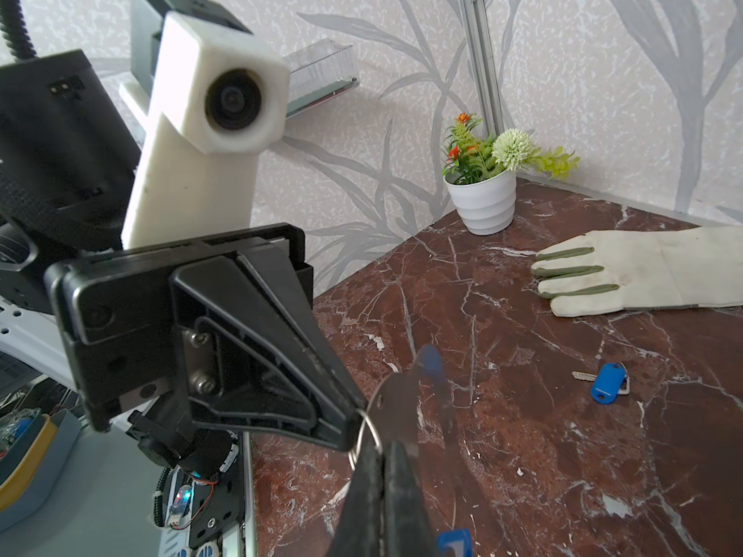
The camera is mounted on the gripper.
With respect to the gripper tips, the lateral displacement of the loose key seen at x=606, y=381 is 25 cm to the right.
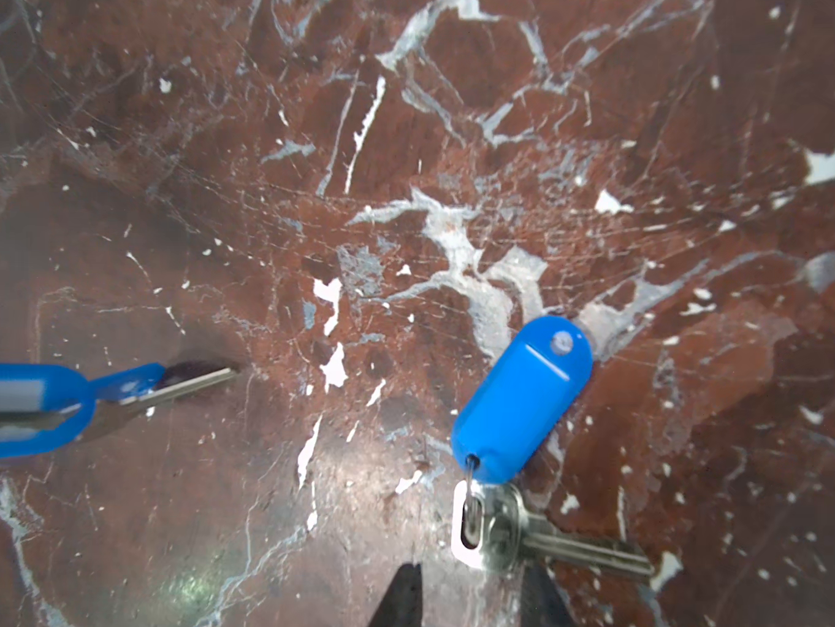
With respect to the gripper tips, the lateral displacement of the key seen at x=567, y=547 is 3 cm to the right.
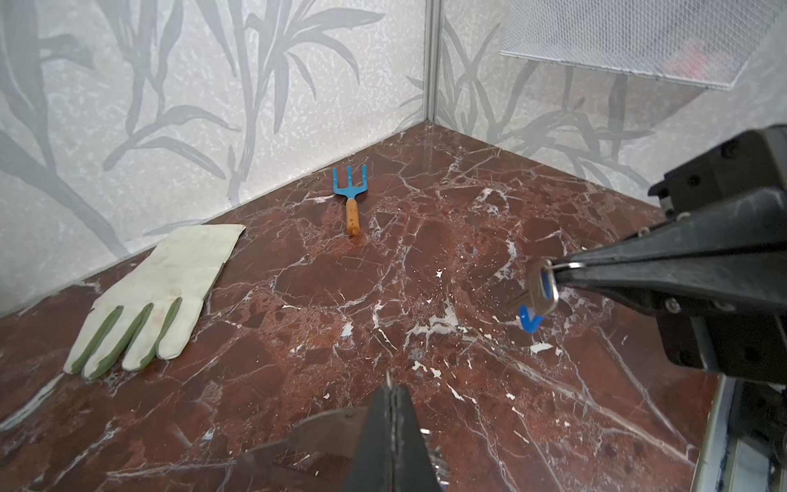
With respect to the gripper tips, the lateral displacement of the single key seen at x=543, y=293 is 7 cm to the right.
